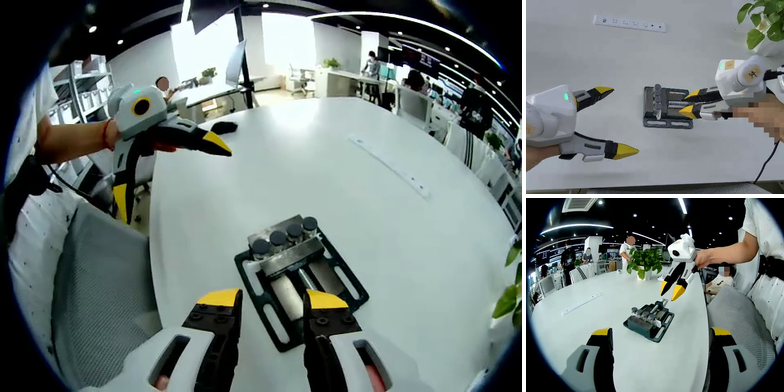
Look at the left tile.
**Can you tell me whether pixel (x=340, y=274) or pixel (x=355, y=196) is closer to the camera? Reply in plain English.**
The nearer one is pixel (x=340, y=274).

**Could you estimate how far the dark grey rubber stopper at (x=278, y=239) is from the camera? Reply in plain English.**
The dark grey rubber stopper at (x=278, y=239) sits about 19.2 centimetres away.

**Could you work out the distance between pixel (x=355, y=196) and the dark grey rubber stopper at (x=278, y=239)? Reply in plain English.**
About 20.8 centimetres, straight-line.

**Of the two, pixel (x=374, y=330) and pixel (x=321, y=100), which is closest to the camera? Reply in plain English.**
Pixel (x=374, y=330) sits closer.

